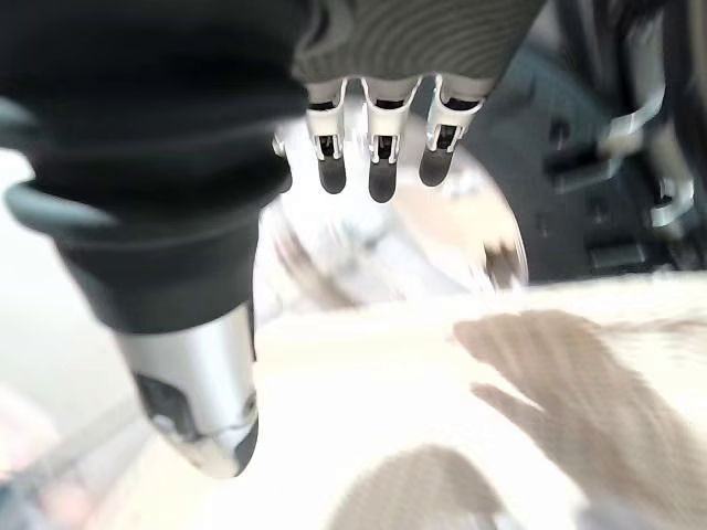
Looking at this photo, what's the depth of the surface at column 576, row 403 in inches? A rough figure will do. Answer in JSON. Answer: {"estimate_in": 8}
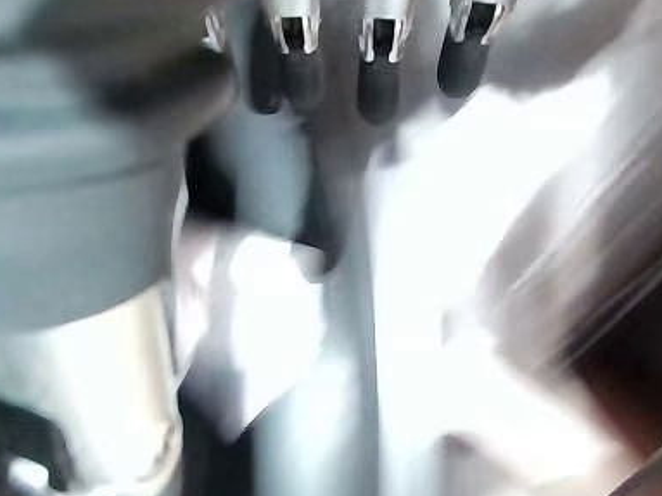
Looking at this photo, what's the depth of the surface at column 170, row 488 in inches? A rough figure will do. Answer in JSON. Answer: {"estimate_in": 4}
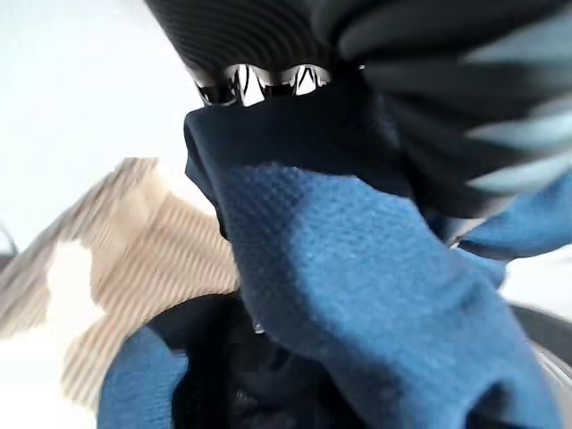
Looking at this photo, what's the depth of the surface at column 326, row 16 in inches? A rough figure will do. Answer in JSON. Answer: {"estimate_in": 2}
